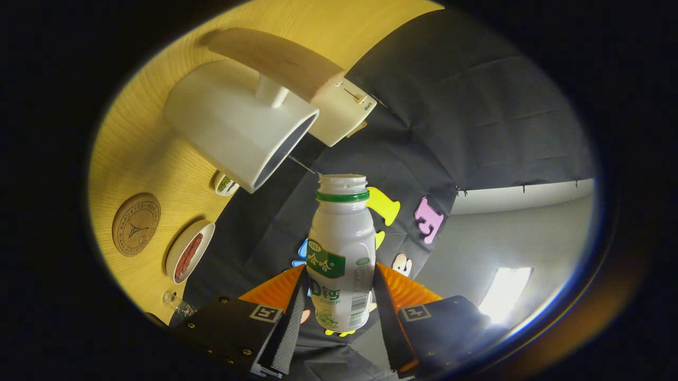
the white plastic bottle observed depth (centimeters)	10.2
